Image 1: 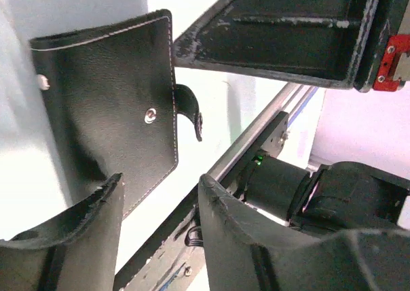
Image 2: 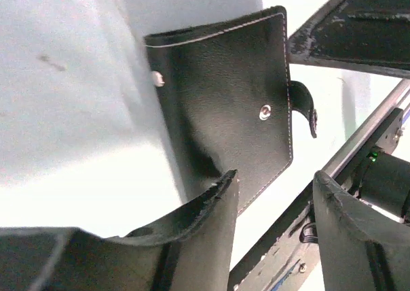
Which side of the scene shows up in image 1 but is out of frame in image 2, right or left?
right
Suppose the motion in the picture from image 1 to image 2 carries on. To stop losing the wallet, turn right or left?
right
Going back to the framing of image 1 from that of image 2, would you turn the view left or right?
right
